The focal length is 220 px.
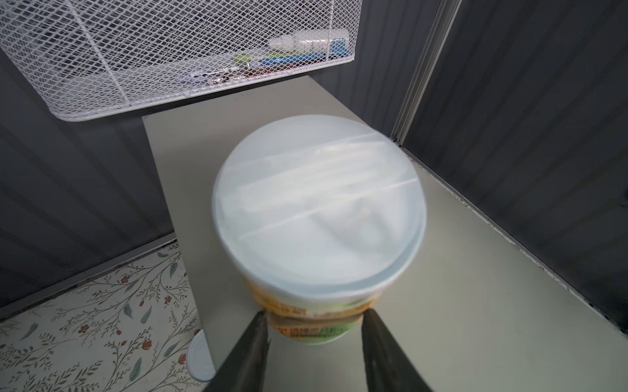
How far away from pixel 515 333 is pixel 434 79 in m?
0.723

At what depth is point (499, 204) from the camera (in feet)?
2.099

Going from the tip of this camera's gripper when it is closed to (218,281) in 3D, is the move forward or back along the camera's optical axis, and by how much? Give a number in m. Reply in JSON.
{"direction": "forward", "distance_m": 0.047}

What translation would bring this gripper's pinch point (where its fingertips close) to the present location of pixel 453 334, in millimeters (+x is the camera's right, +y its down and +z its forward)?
(83, 26, 36)

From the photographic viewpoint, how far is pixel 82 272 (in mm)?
486

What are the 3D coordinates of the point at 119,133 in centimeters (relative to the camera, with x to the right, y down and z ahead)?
(-32.6, -9.8, 36.8)

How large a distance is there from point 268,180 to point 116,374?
531 mm

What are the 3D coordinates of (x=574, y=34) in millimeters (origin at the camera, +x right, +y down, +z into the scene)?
(495, -290, 419)

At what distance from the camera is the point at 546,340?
0.429ft

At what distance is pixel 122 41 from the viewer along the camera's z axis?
208 mm

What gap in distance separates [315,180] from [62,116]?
0.299m

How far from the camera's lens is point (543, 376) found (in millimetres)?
120

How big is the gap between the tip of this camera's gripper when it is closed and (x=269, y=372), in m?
0.046

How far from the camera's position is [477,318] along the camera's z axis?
0.136 meters

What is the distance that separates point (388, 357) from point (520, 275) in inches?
5.87

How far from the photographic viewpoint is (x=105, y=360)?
389 mm

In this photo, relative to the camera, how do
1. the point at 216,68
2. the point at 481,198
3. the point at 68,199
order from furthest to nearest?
the point at 481,198, the point at 68,199, the point at 216,68

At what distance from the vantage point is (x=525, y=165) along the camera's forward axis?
0.554 meters

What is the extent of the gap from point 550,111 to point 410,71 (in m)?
0.345

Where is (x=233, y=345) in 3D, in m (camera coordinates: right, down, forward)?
(-0.045, 0.076, 0.121)

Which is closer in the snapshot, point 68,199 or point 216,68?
point 216,68

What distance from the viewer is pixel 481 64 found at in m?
0.558

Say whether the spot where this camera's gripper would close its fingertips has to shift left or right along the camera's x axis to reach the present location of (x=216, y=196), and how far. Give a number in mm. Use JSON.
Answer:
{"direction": "left", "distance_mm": 31}

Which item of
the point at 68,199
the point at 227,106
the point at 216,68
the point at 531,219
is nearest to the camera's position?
the point at 227,106

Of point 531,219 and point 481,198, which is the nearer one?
point 531,219

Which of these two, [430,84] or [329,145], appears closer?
[329,145]

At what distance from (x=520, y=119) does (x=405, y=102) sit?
1.037 feet
